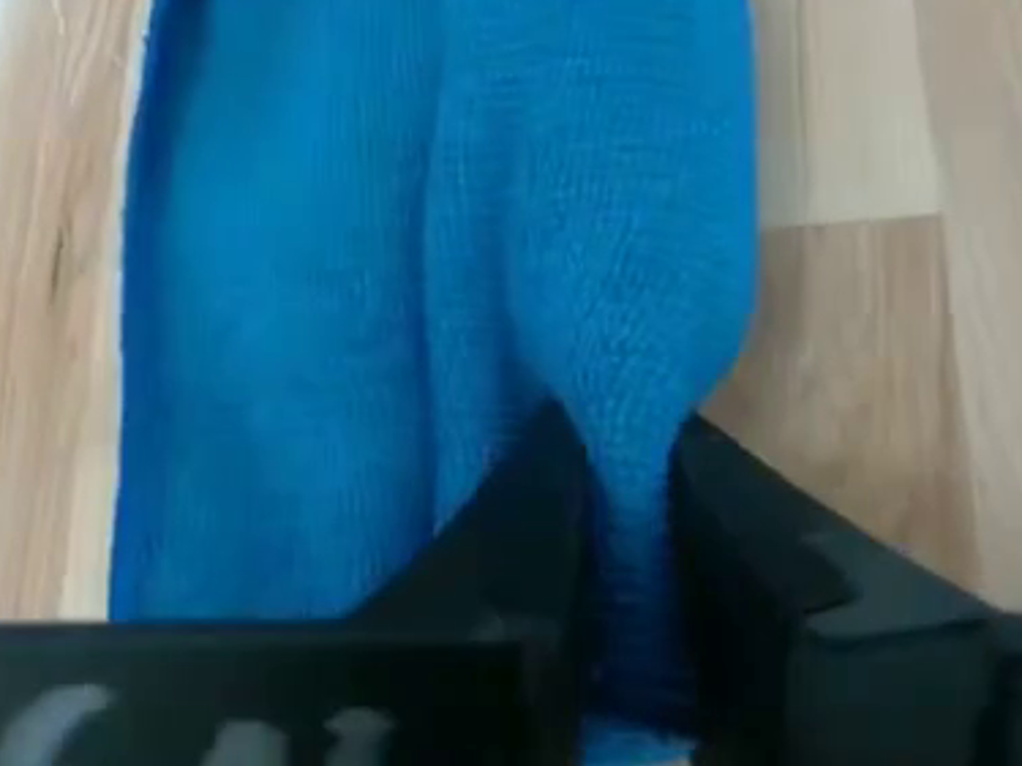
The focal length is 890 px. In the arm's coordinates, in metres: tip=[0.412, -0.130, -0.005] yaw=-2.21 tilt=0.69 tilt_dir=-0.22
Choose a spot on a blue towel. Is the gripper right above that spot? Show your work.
Blue towel: at (445, 170)
Spot straight below the gripper: (609, 444)
Error right in the picture ≈ -0.017 m
Error up in the picture ≈ 0.033 m
Picture right, in the arm's axes = (cos(yaw), sin(yaw)) = (cos(-2.21), sin(-2.21)) = (-0.597, -0.803)
Picture up, in the arm's axes = (-sin(yaw), cos(yaw)) = (0.803, -0.597)
Move = error right * picture right + error up * picture up = -0.017 * (-0.597, -0.803) + 0.033 * (0.803, -0.597) = (0.037, -0.006) m
Target = tip + move = (0.412, -0.130) + (0.037, -0.006) = (0.449, -0.136) m
Length of the move = sqrt(0.037^2 + (-0.006)^2) = 0.037 m
Lined up (within 0.02 m)? 0.037 >= 0.02, so no
